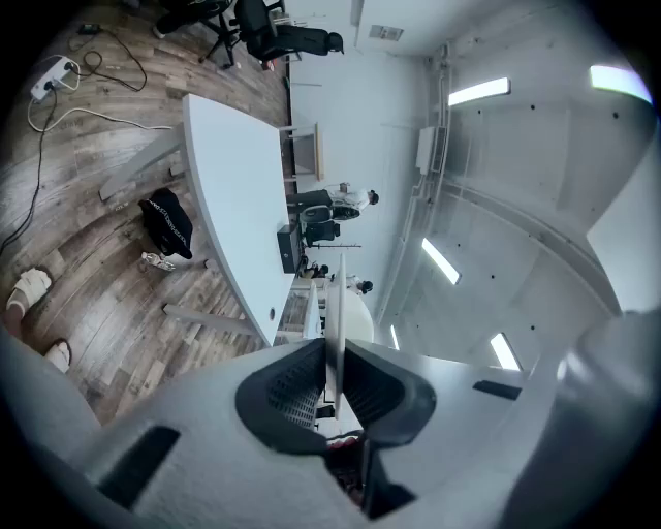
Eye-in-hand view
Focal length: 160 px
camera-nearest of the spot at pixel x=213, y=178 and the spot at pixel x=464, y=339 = the spot at pixel x=213, y=178
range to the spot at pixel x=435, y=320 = 365 cm
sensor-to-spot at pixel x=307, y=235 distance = 368 cm
